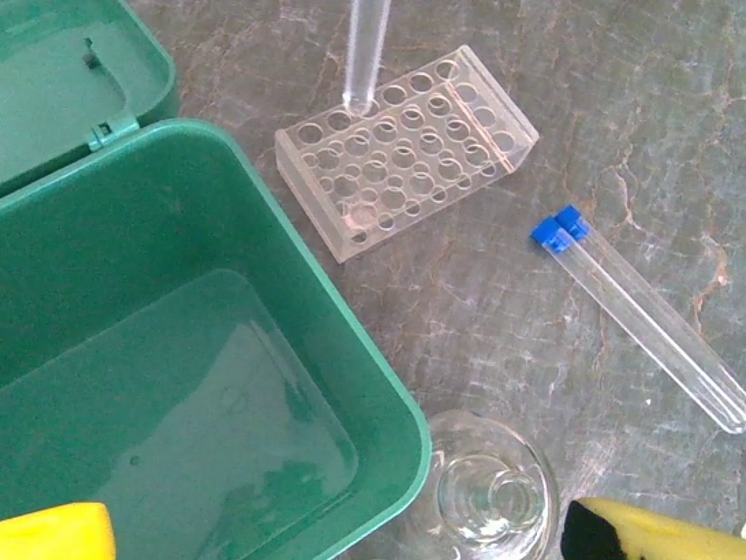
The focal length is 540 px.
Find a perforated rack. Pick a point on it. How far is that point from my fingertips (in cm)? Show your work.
Where the fingertips would meet: pixel (334, 527), depth ≈ 9.4 cm
Perforated rack: pixel (441, 133), depth ≈ 31.3 cm
Ahead = object depth − fingertip depth = 31.3 − 9.4 = 21.9 cm
Right of the fingertips ≈ 6.5 cm
Down from the fingertips ≈ -14.9 cm
Total distance = √(ahead² + right² + down²) = √(21.9² + 6.5² + (-14.9)²) = 27.3 cm
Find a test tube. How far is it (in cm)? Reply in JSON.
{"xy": [625, 294], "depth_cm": 31.3}
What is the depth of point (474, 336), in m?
0.309
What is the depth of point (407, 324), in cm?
30.8
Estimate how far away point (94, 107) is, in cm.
23.4
